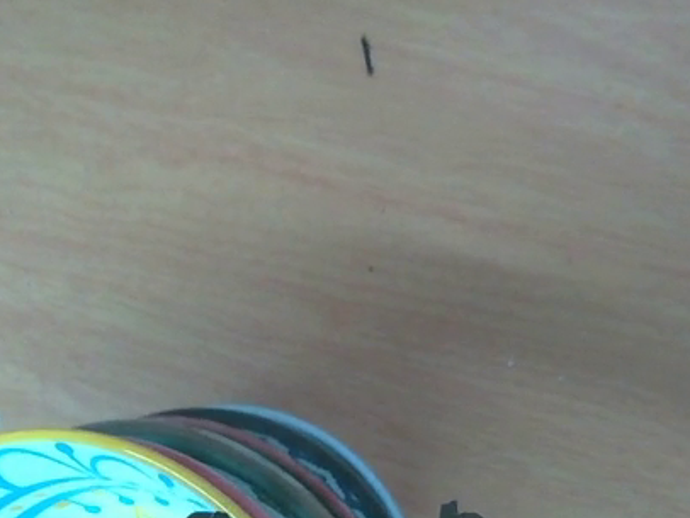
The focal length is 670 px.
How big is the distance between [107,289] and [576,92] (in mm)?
205

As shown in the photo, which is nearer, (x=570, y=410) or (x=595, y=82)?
(x=570, y=410)

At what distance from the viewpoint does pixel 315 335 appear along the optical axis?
0.855ft

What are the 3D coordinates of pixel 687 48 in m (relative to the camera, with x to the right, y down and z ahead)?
(0.135, -0.083, 0.272)

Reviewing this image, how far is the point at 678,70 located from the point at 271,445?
22.1 cm

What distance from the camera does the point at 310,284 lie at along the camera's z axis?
26.5 cm

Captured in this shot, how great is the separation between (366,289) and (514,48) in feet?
0.378

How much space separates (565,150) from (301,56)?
114 millimetres

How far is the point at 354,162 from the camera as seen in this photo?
274 millimetres

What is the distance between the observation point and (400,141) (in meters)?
0.274

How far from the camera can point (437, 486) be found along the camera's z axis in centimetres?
24.5

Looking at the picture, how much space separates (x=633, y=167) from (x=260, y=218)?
0.147 meters

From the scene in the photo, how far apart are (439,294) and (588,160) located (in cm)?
7.9

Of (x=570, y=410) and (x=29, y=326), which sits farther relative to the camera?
(x=29, y=326)

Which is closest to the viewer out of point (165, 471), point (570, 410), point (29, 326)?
point (165, 471)

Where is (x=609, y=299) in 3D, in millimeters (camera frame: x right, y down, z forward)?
(100, 16, 254)

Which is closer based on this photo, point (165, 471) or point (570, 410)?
point (165, 471)

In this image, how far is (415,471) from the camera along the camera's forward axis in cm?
24.6

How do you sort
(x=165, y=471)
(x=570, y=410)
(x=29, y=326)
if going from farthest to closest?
1. (x=29, y=326)
2. (x=570, y=410)
3. (x=165, y=471)

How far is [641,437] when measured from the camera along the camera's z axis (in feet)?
0.795

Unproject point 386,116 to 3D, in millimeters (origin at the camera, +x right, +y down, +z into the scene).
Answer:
(17, -57, 277)

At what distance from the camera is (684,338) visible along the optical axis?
249 mm

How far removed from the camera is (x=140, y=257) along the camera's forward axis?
10.77 inches
